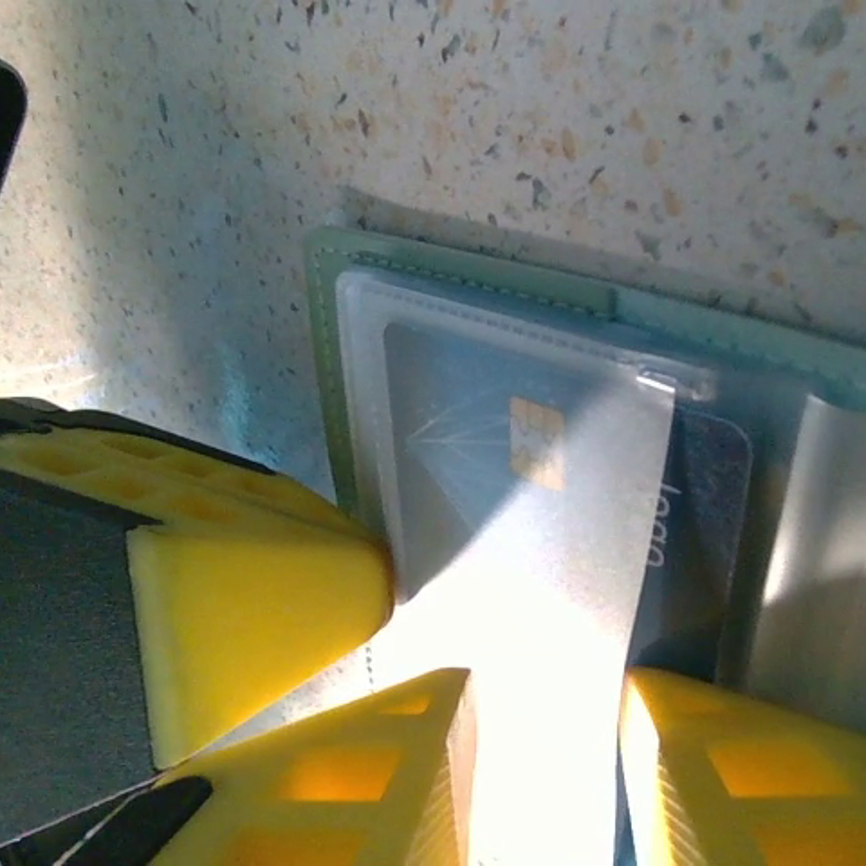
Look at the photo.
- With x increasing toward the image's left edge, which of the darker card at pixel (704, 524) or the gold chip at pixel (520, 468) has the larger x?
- the gold chip
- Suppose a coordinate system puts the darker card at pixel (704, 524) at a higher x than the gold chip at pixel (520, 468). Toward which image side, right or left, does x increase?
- right
